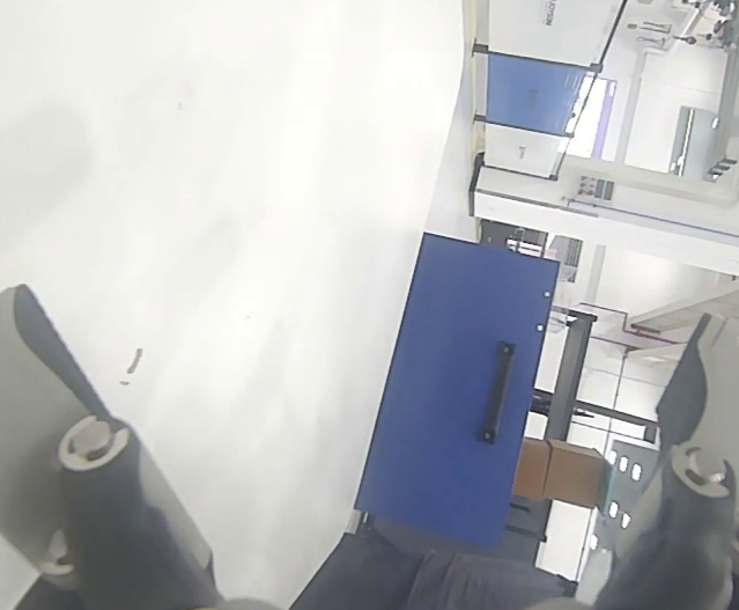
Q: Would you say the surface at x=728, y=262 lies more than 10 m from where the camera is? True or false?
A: False.
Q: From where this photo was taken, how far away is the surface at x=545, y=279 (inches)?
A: It's 30.6 in away.
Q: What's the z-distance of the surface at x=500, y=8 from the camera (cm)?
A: Estimated at 428.2 cm.
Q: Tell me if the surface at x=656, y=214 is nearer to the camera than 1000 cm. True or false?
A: True.
